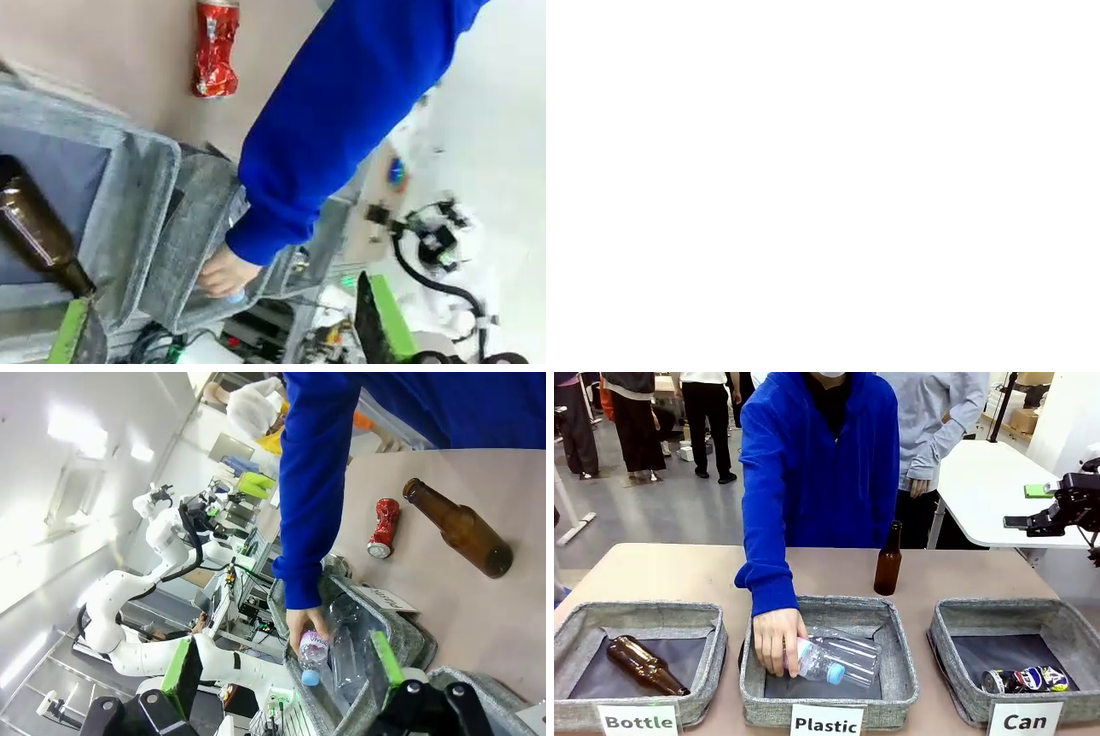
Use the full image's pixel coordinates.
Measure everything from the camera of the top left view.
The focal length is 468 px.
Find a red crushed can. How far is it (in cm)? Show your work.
Pixel: (215, 49)
Opposite edges: (215, 0), (215, 97)
Span in pixels = 97 - 0 = 97 px
Real span ≈ 12.1 cm
Depth = focal length * real span / span in pixels = 468 * 12.1 / 97 = 58.4 cm
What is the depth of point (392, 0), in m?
0.401
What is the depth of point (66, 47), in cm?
42.0
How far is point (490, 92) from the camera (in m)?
3.275
